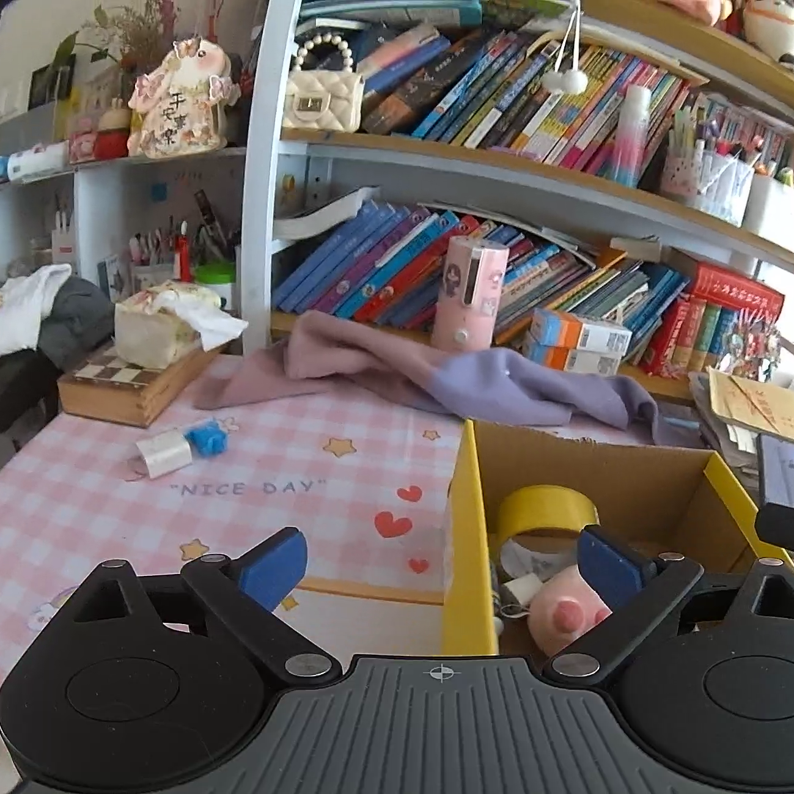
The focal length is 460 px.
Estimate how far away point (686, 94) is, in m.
0.48
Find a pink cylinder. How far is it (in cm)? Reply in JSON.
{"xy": [474, 268], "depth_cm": 55.5}
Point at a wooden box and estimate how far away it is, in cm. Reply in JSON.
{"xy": [107, 389], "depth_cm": 41.8}
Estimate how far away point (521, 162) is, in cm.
51.7
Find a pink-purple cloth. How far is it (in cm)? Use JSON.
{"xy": [495, 384], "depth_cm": 54.9}
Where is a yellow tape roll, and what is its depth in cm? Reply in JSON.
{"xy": [542, 519], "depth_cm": 31.9}
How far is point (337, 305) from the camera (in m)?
0.68
